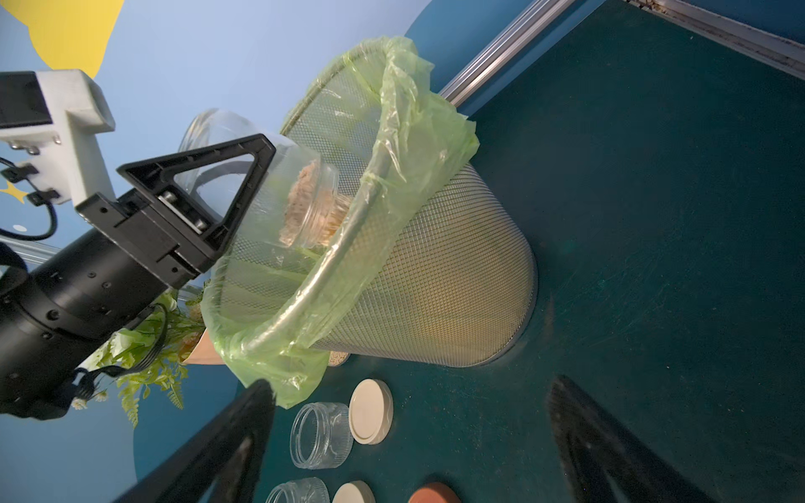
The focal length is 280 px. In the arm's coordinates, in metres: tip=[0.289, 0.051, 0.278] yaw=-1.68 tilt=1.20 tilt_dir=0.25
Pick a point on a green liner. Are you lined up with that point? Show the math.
Green liner: pixel (414, 109)
Spot straight below the gripper: (599, 428)
Gap right in the picture ≈ 0.013 m (measured in the arm's xy plane; from this camera angle, the point appears left of the landing spot)
Gap up in the picture ≈ 0.131 m
Picture right, in the arm's axes = (cos(yaw), sin(yaw)) = (cos(-1.68), sin(-1.68)) = (-0.109, -0.994)
Picture up, in the arm's axes = (-sin(yaw), cos(yaw)) = (0.994, -0.109)
Move = gap right * picture right + gap up * picture up = 0.013 * (-0.109, -0.994) + 0.131 * (0.994, -0.109) = (0.129, -0.027) m
Goal = tip + move = (0.289, 0.051) + (0.129, -0.027) = (0.418, 0.024) m
Length of the move = sqrt(0.129^2 + (-0.027)^2) = 0.132 m
Lined up (within 0.02 m)? 0.132 >= 0.02, so no
